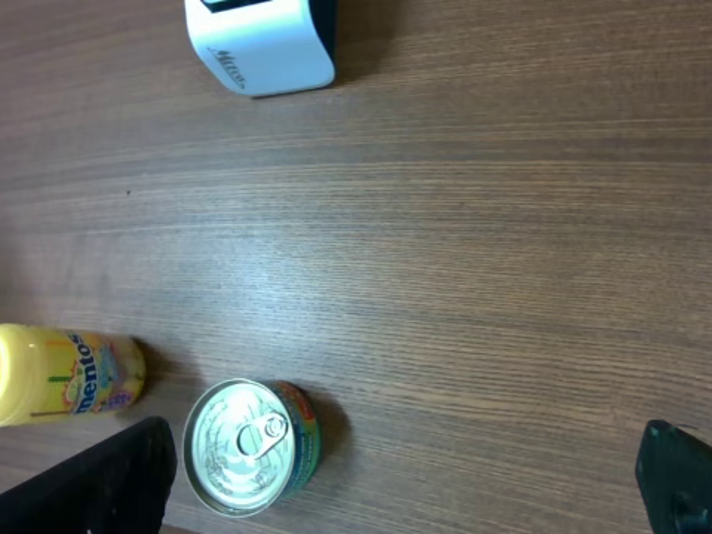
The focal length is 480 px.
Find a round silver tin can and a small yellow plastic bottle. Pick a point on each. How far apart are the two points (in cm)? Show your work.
Round silver tin can: at (251, 432), depth ~ 27.1 cm
Small yellow plastic bottle: at (33, 376), depth ~ 26.4 cm
Difference across the image ~ 12.4 cm
Depth difference = 27.1 - 26.4 = 0.7 cm
Total distance = sqrt(difference across the image**2 + depth difference**2) = sqrt(12.4**2 + 0.7**2) = 12.4 cm
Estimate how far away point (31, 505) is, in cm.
6.1
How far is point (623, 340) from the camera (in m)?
0.252
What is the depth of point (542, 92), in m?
0.294
